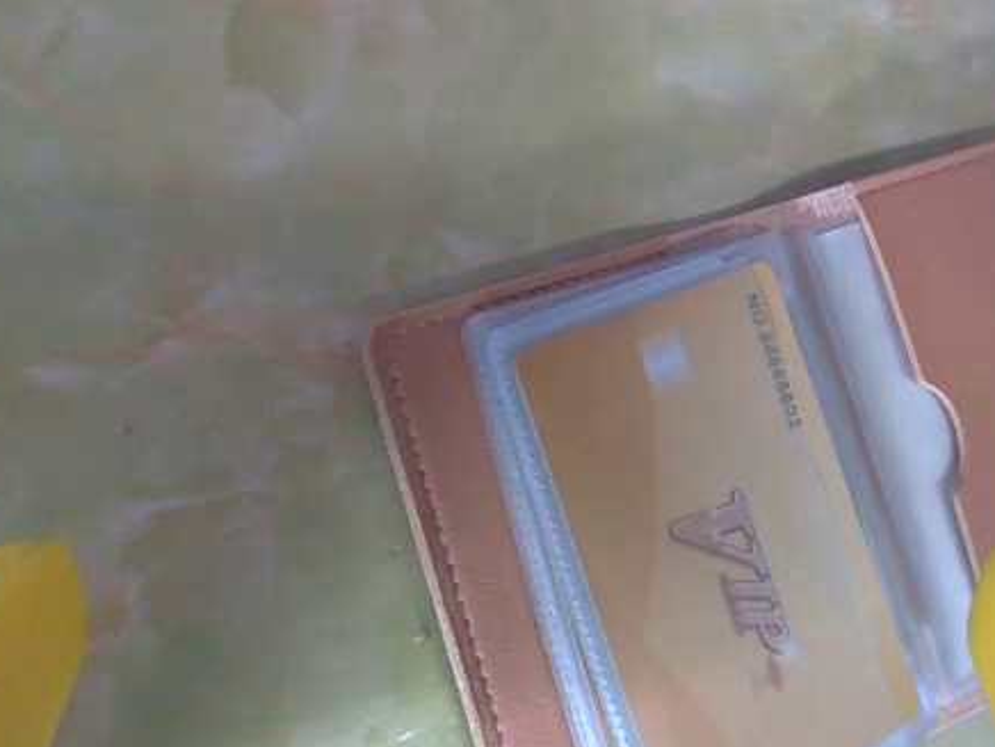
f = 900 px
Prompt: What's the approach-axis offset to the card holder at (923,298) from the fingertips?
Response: Moving straight along its axis, the tool tip reaches the level of the card holder at (923,298) after 90 mm.

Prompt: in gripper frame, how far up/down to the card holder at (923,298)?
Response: For the arm to point straight at the card holder at (923,298), its up/down shift in the end effector's frame is 26 mm down.

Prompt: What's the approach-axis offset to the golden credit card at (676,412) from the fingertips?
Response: Moving straight along its axis, the tool tip reaches the level of the golden credit card at (676,412) after 52 mm.

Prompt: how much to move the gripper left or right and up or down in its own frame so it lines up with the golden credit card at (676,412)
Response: To center the golden credit card at (676,412) on the tool axis, the gripper moves 25 mm right and 26 mm down.

